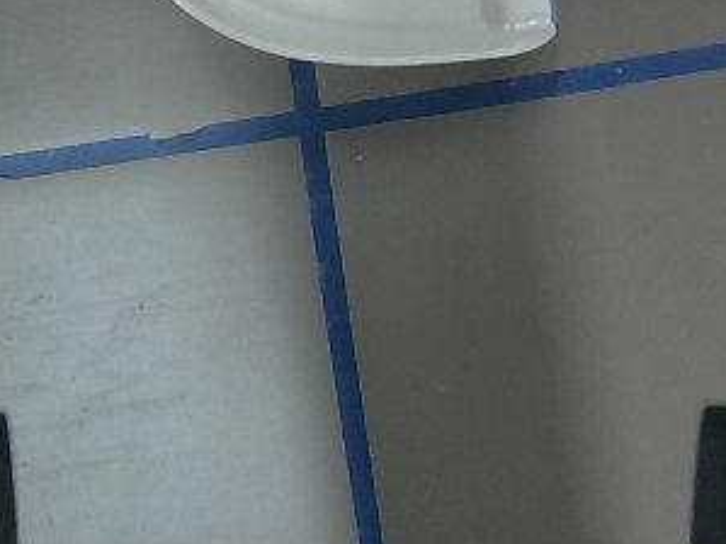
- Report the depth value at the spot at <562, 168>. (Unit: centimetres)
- 45 cm
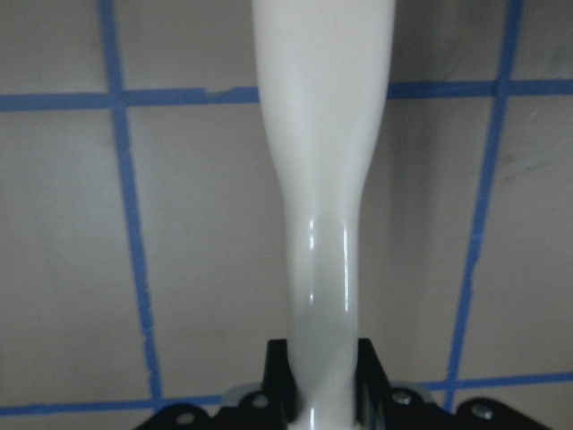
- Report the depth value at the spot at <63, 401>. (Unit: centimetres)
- 33 cm
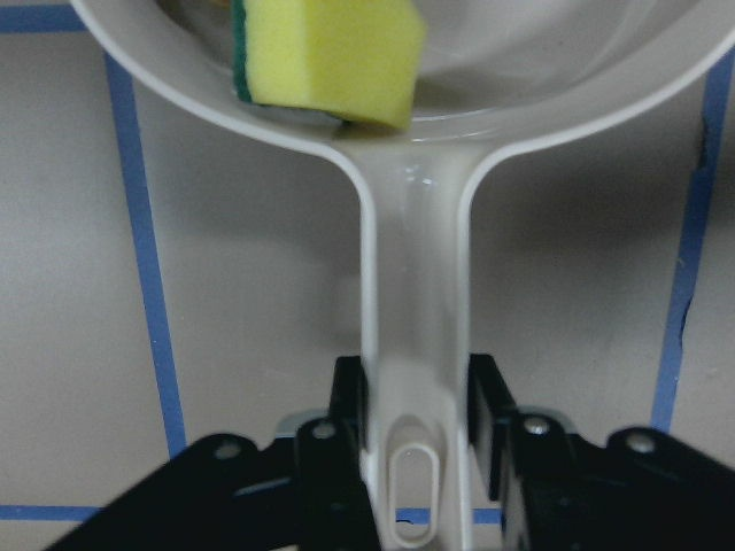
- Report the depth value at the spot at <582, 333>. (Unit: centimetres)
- 24 cm
